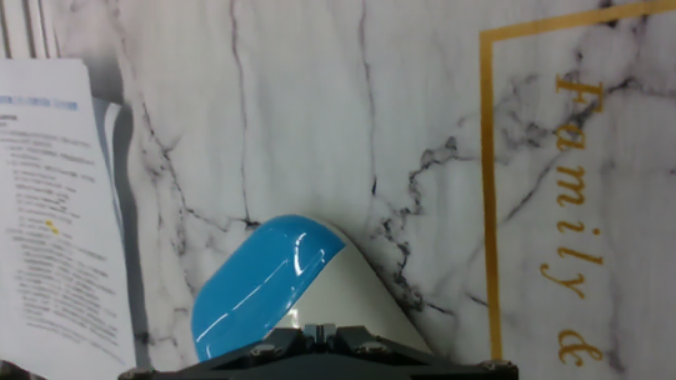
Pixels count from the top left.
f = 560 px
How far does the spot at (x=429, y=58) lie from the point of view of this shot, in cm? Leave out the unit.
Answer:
25.7
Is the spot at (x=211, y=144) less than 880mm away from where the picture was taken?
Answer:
Yes
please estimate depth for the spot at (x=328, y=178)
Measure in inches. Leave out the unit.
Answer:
12.0
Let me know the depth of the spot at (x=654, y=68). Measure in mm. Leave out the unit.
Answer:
209
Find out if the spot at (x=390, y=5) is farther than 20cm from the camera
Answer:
Yes
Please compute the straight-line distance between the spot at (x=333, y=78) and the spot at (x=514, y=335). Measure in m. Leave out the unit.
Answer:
0.152
